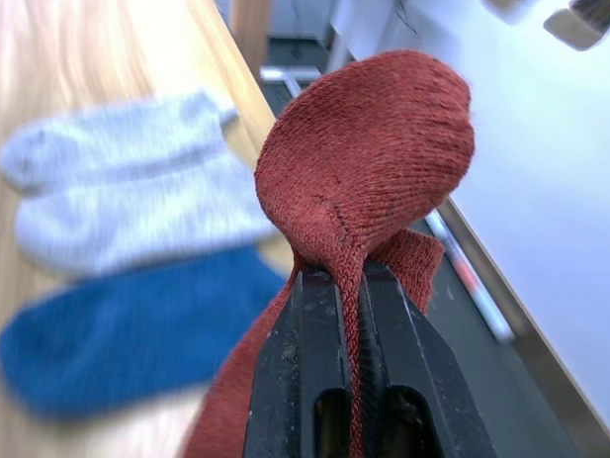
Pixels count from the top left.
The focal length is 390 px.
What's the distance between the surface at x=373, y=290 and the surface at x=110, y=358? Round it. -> 0.18 meters
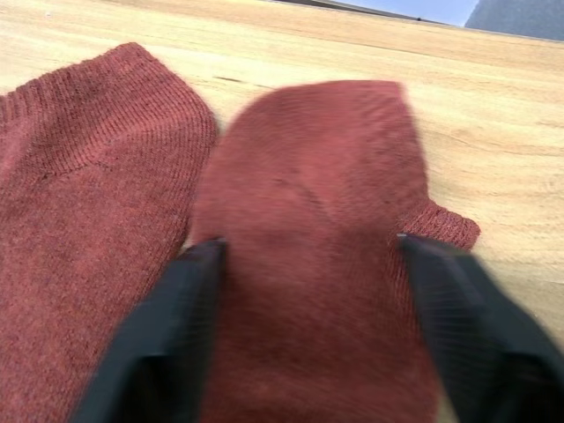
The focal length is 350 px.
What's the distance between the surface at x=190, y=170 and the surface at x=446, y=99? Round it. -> 0.10 meters
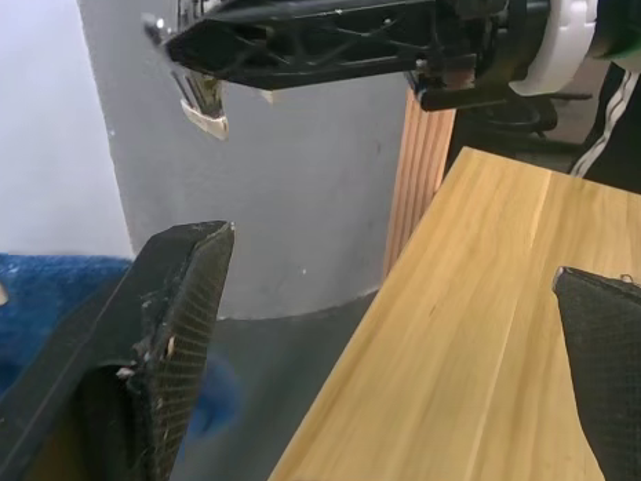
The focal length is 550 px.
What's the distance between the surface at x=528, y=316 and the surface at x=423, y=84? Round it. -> 0.28 meters
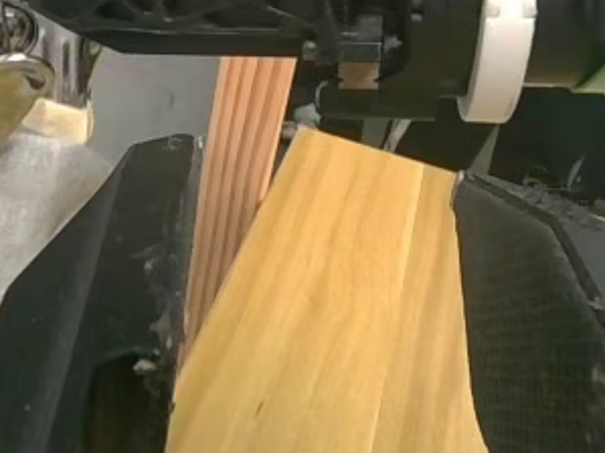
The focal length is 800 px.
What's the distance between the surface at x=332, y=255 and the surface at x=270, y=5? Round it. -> 0.36 meters
